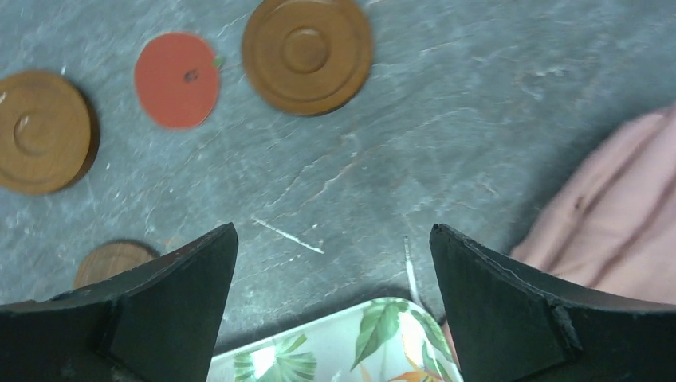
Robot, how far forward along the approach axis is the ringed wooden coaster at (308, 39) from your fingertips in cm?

Around 19.8 cm

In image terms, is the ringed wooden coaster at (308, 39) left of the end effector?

Yep

